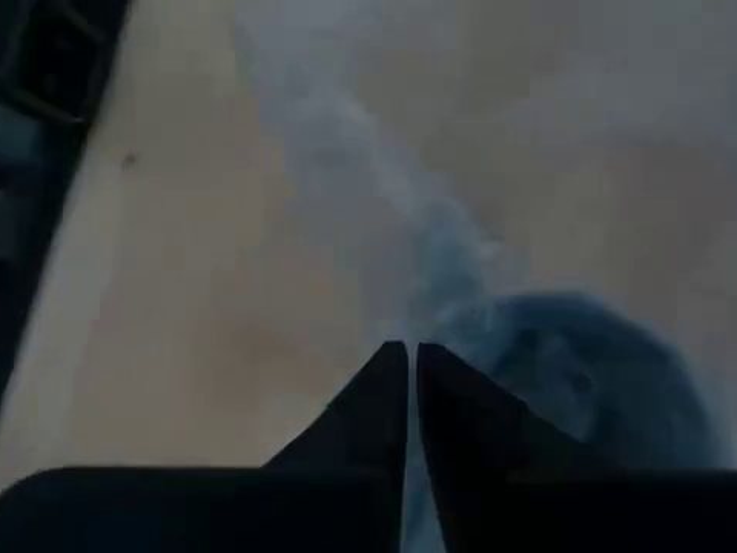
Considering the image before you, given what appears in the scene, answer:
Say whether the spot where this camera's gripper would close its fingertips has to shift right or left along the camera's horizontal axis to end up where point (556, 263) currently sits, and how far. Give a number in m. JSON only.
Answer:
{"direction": "right", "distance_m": 0.074}

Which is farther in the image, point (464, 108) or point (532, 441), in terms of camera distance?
point (464, 108)

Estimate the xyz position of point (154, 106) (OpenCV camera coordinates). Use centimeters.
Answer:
(-10.3, -8.2, 23.8)

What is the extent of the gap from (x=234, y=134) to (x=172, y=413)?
13.3cm

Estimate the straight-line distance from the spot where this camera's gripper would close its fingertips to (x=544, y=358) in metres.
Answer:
0.125

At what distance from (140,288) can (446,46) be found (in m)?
0.181

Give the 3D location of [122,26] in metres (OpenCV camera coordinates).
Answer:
(-0.121, -0.123, 0.242)

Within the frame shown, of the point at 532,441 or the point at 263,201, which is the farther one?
the point at 263,201

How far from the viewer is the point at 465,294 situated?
8.75 inches

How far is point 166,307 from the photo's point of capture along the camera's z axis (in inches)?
9.04

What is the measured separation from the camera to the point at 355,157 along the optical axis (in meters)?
0.230

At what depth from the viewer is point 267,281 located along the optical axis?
0.747ft

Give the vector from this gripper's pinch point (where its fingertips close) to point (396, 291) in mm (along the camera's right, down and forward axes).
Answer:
(4, -12, 115)

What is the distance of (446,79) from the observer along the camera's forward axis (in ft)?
0.758

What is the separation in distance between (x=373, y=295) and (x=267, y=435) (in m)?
0.078

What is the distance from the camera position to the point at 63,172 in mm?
238

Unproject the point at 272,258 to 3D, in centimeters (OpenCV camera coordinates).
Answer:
(-4.4, -0.8, 22.9)

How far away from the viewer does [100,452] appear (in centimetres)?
22.5

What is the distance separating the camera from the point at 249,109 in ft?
0.772

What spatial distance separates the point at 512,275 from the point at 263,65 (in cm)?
15.2

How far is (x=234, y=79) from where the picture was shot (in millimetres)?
237

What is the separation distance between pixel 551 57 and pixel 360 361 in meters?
0.164

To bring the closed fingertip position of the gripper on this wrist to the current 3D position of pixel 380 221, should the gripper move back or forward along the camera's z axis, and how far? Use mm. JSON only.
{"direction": "forward", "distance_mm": 118}

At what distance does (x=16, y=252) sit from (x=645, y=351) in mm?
292

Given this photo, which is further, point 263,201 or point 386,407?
point 263,201
